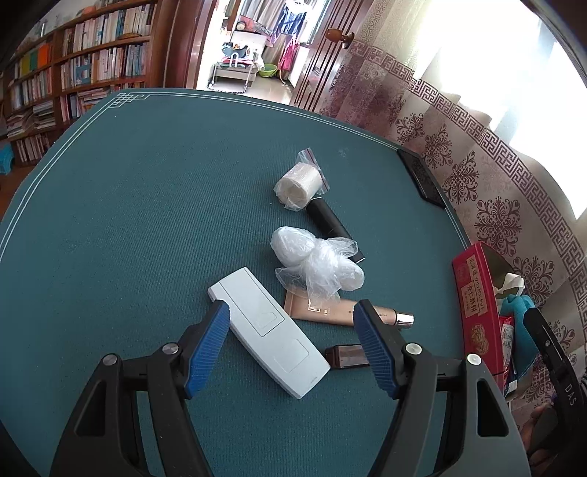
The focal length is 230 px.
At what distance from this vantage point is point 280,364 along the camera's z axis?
0.447 feet

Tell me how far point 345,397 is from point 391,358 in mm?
112

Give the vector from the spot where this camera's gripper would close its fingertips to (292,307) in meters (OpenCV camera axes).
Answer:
(0.002, 0.014, 0.044)

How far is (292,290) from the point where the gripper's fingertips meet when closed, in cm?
4.5

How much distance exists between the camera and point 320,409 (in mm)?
136

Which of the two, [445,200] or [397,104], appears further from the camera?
[397,104]

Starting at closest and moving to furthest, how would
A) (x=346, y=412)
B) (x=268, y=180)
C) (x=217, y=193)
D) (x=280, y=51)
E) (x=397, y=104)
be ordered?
(x=346, y=412)
(x=217, y=193)
(x=268, y=180)
(x=397, y=104)
(x=280, y=51)

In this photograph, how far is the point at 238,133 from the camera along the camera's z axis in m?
0.29

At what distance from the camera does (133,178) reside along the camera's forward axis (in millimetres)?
196

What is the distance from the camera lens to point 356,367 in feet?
0.49

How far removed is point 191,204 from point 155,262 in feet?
0.23

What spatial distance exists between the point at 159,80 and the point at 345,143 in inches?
50.32

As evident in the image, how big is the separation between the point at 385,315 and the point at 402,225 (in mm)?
162

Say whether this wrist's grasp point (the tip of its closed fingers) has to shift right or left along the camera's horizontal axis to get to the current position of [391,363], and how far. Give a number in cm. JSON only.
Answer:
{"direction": "right", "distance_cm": 3.6}

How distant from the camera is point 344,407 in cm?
14.1

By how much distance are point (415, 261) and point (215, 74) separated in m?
3.40

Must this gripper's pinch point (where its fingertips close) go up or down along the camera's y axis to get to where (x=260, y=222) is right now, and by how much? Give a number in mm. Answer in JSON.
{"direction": "up", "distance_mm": 57}

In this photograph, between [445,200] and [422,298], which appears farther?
[445,200]

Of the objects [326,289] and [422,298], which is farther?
[422,298]

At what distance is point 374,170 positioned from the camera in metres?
0.35

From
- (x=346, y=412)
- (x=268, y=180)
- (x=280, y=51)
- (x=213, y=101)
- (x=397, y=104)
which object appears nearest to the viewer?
(x=346, y=412)

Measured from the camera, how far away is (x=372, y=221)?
273mm

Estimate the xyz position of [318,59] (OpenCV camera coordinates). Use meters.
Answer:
(0.133, -0.854, 0.770)

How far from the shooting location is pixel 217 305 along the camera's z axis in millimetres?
105

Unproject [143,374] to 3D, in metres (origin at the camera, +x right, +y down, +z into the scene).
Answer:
(-0.053, 0.047, 0.058)

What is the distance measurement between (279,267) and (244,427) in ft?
0.44

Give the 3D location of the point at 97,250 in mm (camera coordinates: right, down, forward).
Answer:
(-169, 4, 144)
